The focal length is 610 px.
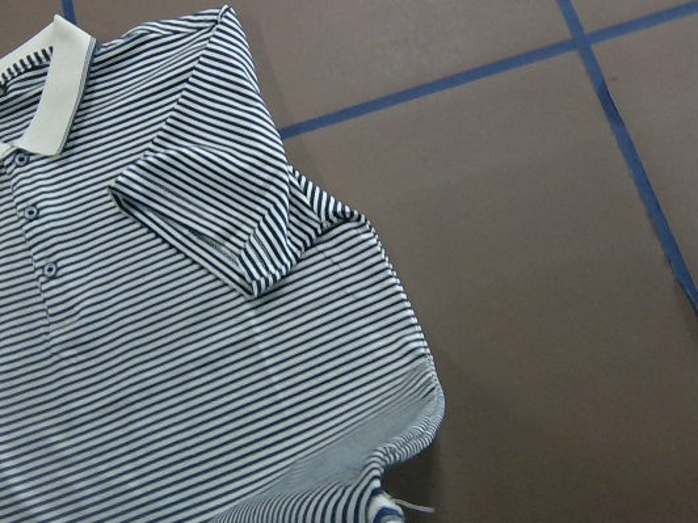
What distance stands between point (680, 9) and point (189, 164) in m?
0.396

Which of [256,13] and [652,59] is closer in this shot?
[652,59]

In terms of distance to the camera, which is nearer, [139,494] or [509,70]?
[139,494]

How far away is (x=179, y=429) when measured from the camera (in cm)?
42.7

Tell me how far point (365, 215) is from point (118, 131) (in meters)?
0.216

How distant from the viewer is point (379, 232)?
450mm

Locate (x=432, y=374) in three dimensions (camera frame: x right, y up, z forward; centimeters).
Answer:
(5.6, -7.7, 41.3)

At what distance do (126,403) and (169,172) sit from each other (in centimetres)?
17.6

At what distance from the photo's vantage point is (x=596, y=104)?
457 millimetres

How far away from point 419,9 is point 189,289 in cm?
28.8

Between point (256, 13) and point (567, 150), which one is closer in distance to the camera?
point (567, 150)

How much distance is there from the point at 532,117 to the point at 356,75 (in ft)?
0.459

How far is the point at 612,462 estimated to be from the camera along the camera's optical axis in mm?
397

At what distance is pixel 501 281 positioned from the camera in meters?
0.433

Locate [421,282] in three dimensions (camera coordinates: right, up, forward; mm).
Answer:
(53, -15, 439)

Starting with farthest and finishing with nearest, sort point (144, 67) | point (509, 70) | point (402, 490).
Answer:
point (144, 67)
point (509, 70)
point (402, 490)

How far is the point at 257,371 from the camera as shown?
43.3 centimetres

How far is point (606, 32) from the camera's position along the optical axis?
18.52 inches

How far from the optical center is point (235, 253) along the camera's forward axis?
1.475 ft

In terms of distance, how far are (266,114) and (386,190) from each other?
11.1cm

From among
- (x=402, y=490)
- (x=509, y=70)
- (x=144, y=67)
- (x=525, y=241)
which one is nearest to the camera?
(x=402, y=490)

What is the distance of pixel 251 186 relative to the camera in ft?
1.494

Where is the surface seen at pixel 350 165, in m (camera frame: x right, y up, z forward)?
(0.001, 0.074, 0.465)
